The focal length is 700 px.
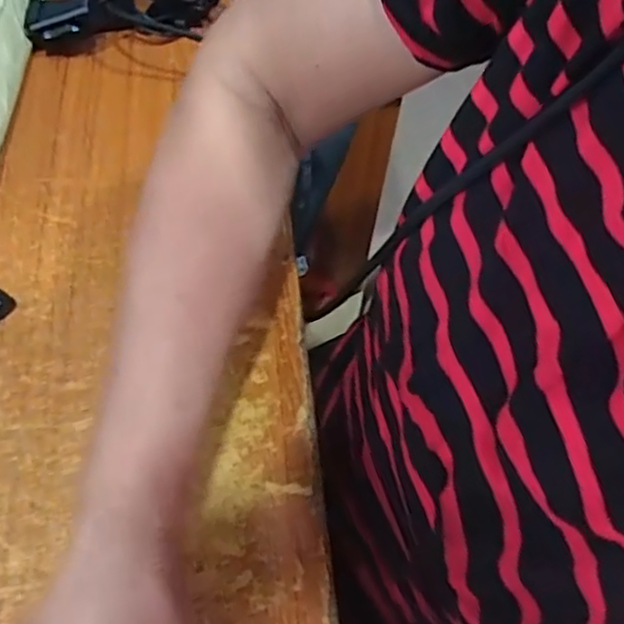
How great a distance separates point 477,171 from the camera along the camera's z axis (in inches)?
10.53

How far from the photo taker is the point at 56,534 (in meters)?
0.384

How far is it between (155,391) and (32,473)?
14.5 centimetres

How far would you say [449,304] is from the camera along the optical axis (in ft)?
0.960

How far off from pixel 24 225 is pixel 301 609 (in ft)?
1.060

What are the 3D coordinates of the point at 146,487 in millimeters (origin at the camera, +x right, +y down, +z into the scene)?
(-71, 74, 295)

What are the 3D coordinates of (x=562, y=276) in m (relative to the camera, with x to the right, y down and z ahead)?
(0.089, -0.013, 0.261)

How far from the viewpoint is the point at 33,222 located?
0.498 meters

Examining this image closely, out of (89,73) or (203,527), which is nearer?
(203,527)

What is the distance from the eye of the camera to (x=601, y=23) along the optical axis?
0.216 m

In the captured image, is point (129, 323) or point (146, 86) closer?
point (129, 323)

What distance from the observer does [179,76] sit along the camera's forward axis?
59.1 cm

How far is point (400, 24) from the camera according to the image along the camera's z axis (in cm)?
26.8

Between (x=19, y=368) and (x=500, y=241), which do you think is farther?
(x=19, y=368)

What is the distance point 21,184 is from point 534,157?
1.331 feet

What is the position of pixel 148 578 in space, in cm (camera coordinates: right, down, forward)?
(-6.6, 10.7, 28.2)

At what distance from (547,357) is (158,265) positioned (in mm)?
167

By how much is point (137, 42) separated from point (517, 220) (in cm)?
46.3

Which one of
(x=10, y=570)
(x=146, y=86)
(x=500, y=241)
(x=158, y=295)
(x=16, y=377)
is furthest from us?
(x=146, y=86)

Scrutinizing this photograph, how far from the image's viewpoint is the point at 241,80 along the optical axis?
322mm

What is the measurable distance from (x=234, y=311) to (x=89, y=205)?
0.233 meters

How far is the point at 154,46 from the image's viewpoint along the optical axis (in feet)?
1.963

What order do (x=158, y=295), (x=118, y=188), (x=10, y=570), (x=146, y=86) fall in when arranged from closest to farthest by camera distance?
(x=158, y=295) → (x=10, y=570) → (x=118, y=188) → (x=146, y=86)
